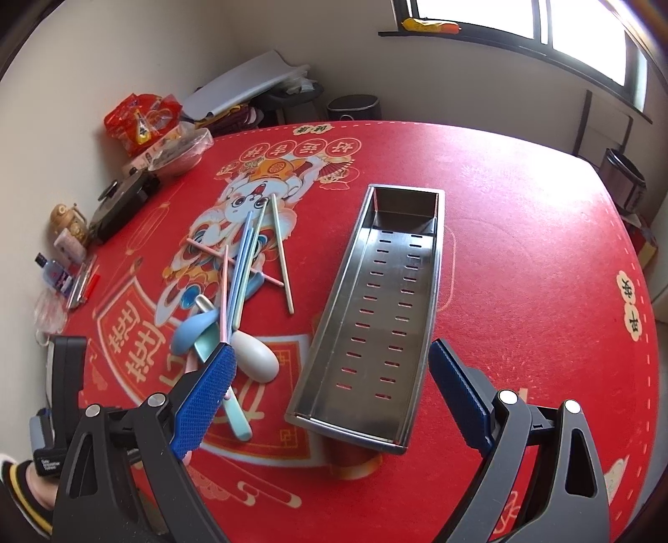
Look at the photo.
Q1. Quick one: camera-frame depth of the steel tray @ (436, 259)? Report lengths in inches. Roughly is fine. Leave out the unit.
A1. 9

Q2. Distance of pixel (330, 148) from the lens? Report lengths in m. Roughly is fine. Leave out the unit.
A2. 0.47

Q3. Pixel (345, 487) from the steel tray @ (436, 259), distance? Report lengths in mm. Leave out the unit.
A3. 226

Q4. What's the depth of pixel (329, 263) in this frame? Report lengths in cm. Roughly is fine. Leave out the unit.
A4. 31

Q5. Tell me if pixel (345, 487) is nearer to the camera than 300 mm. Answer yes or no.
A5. yes

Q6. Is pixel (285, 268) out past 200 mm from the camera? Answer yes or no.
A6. yes

